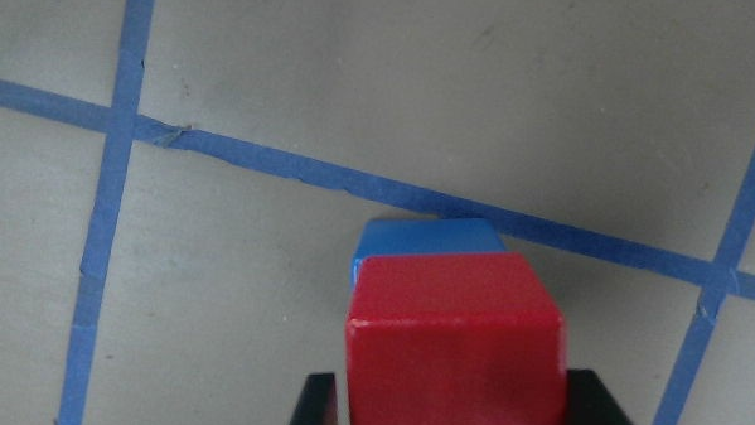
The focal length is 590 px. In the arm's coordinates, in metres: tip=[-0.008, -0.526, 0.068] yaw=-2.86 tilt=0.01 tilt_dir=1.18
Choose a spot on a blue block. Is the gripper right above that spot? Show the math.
Blue block: at (444, 236)
Spot straight below the gripper: (449, 400)
Offset right in the image ≈ 0.001 m
Offset up in the image ≈ 0.036 m
Image right, in the arm's axes = (cos(yaw), sin(yaw)) = (cos(-2.86), sin(-2.86)) = (-0.961, -0.278)
Image up, in the arm's axes = (-sin(yaw), cos(yaw)) = (0.278, -0.961)
Move = offset right × image right + offset up × image up = 0.001 × (-0.961, -0.278) + 0.036 × (0.278, -0.961) = (0.009, -0.035) m
Goal = tip + move = (-0.008, -0.526) + (0.009, -0.035) = (0.001, -0.561) m
Distance to move = √(0.009² + (-0.035)²) = 0.036 m
Lined up (within 0.02 m)? 0.036 ≥ 0.02, so no
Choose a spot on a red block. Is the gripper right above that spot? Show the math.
Red block: at (458, 334)
Spot straight below the gripper: (449, 400)
Offset right in the image ≈ 0.000 m
Offset up in the image ≈ 0.028 m
Image right, in the arm's axes = (cos(yaw), sin(yaw)) = (cos(-2.86), sin(-2.86)) = (-0.961, -0.278)
Image up, in the arm's axes = (-sin(yaw), cos(yaw)) = (0.278, -0.961)
Move = offset right × image right + offset up × image up = 0.000 × (-0.961, -0.278) + 0.028 × (0.278, -0.961) = (0.008, -0.027) m
Goal = tip + move = (-0.008, -0.526) + (0.008, -0.027) = (0.000, -0.553) m
Distance to move = √(0.008² + (-0.027)²) = 0.028 m
Lined up (within 0.02 m)? 0.028 ≥ 0.02, so no
